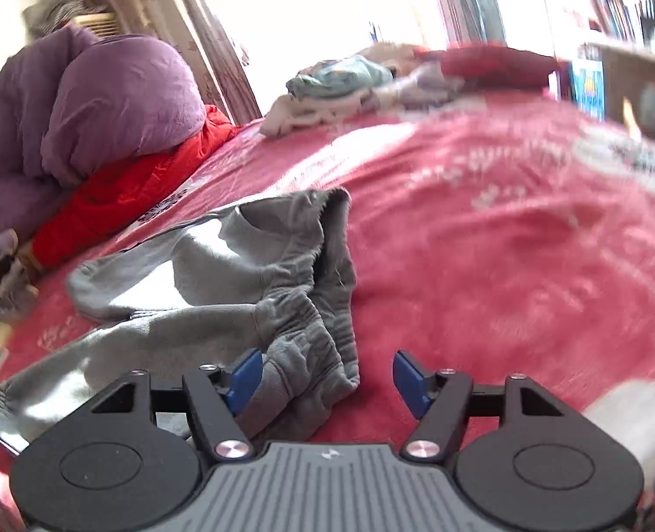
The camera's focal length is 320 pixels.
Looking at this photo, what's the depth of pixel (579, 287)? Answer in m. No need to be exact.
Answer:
0.17 meters.
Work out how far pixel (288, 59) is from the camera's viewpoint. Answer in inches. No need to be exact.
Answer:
114 inches.
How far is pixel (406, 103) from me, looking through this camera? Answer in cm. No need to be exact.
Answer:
60 centimeters.
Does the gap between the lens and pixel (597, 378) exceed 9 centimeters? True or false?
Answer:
True.
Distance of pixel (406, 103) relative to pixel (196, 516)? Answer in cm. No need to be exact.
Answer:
71 centimeters.
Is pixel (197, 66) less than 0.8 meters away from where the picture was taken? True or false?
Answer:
False.
